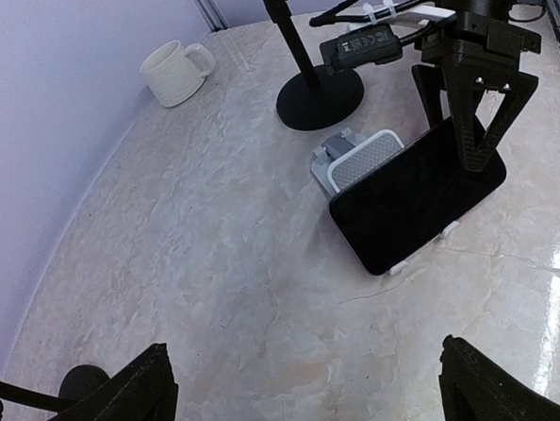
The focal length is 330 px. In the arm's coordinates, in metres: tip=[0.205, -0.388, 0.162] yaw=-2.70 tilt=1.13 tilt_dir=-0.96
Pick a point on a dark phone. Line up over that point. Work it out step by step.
Dark phone: at (392, 211)
Going straight down, the gripper lands at: (380, 387)
Error right in the image ≈ 0.030 m
Error up in the image ≈ 0.119 m
Image right, in the arm's axes = (cos(yaw), sin(yaw)) = (cos(-2.70), sin(-2.70)) = (-0.904, -0.427)
Image up, in the arm's axes = (-sin(yaw), cos(yaw)) = (0.427, -0.904)
Move = error right × image right + error up × image up = 0.030 × (-0.904, -0.427) + 0.119 × (0.427, -0.904) = (0.024, -0.120) m
New position = tip + move = (0.205, -0.388) + (0.024, -0.120) = (0.229, -0.508) m
Distance to move = √(0.024² + (-0.120)²) = 0.122 m
Lined up before moving (within 0.02 m)? 0.122 ≥ 0.02, so no
